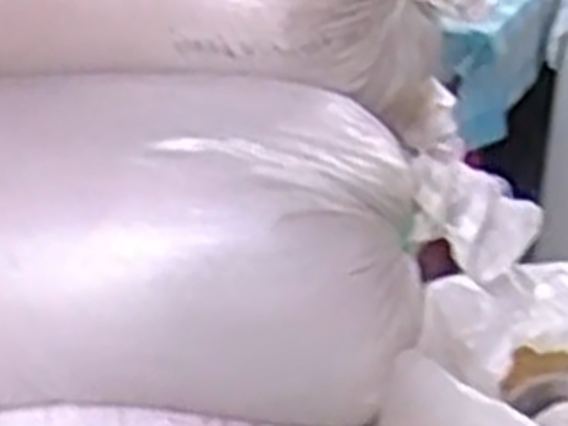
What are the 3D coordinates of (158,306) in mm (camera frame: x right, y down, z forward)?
(-124, 93, 1256)

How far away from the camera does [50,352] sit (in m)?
1.318

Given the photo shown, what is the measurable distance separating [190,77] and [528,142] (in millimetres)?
902

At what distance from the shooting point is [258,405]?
1.290 m

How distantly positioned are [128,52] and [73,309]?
31.1 centimetres

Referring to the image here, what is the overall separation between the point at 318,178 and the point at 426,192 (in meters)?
0.128

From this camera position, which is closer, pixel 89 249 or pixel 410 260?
pixel 89 249

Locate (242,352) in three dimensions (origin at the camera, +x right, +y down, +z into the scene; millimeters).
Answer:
(-41, 136, 1243)

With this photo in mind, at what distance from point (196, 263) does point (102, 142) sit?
17.7 cm

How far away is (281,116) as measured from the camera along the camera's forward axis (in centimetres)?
133.3

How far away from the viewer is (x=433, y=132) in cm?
161.7

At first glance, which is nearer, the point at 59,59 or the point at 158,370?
the point at 158,370

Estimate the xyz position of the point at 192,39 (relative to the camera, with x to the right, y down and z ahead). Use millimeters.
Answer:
(-101, -192, 1394)

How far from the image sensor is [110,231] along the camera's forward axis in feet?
4.134

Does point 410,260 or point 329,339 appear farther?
point 410,260

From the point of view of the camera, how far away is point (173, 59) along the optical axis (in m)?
1.388

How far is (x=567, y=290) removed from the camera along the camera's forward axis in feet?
4.506

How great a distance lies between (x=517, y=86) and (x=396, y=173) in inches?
34.71

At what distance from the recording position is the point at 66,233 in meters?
1.265

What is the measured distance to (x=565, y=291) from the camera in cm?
137.3

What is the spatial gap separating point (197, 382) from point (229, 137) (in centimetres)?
25.2
